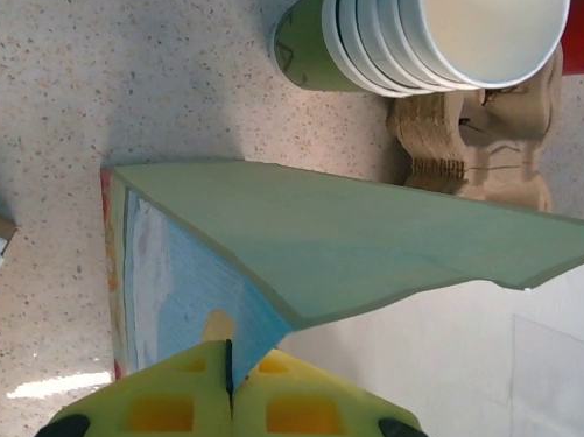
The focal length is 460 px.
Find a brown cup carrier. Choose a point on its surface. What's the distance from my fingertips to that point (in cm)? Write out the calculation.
Where the fingertips would meet: pixel (232, 366), depth: about 9.3 cm
Brown cup carrier: pixel (473, 142), depth: about 32.2 cm
Forward = object depth - fingertip depth = 32.2 - 9.3 = 22.9 cm
Right of the fingertips: about 17.6 cm
Down from the fingertips: about -7.5 cm
Total distance = sqrt(forward^2 + right^2 + down^2) = sqrt(22.9^2 + 17.6^2 + (-7.5)^2) = 29.8 cm
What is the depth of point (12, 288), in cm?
30.9
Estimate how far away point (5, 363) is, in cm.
31.4
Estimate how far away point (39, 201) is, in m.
0.306
